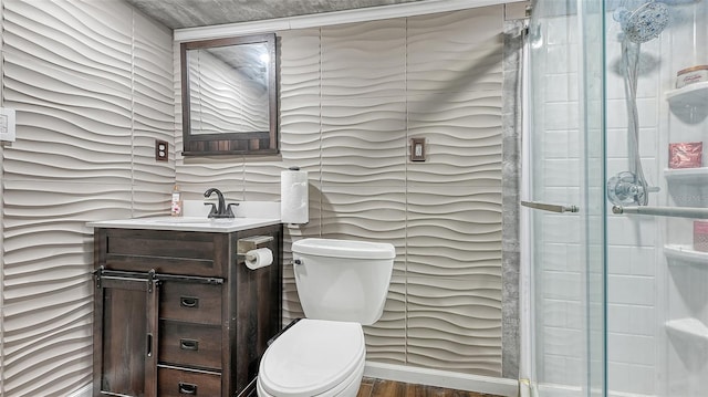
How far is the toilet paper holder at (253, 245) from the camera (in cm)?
174.9
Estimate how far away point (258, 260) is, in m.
1.75
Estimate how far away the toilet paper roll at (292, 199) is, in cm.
202.9
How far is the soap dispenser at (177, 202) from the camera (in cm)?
231.9
